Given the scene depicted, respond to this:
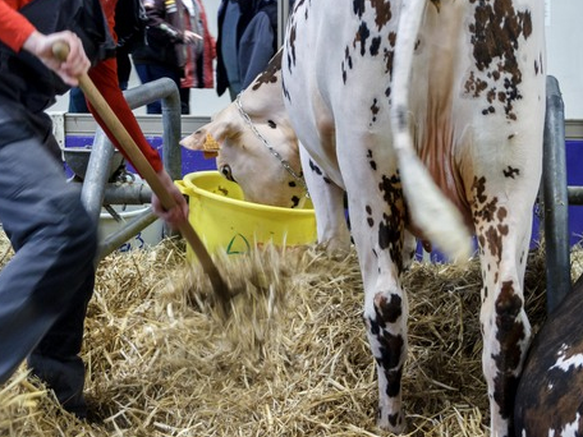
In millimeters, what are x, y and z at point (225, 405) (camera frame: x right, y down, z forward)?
(-191, 541, 3183)

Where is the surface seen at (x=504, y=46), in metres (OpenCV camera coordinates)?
(0.54, -0.44, 2.81)

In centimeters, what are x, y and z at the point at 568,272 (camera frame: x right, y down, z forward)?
(89, 17, 356)

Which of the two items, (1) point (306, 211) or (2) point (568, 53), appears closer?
(1) point (306, 211)

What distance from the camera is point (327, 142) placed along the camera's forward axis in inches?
136

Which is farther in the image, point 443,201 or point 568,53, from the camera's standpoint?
point 568,53

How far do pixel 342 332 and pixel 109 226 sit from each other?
148 cm

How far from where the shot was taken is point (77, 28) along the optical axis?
9.44 ft

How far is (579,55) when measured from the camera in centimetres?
670

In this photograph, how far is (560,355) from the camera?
9.51ft

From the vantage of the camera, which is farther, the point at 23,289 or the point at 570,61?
the point at 570,61

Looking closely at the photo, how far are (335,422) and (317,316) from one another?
55 cm

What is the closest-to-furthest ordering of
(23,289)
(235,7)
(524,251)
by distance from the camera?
(23,289), (524,251), (235,7)

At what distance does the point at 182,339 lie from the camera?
3.55 m

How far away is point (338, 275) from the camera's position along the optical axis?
390 centimetres

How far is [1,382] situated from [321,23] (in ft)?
4.37

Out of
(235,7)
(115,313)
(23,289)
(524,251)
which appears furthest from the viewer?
(235,7)

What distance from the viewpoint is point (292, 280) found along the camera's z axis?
3.78m

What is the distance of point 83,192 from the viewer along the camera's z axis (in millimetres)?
3668

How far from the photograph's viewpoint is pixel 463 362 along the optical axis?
351cm

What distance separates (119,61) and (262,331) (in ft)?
10.7

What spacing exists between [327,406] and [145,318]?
2.79 feet

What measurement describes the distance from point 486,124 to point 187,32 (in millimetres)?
3879
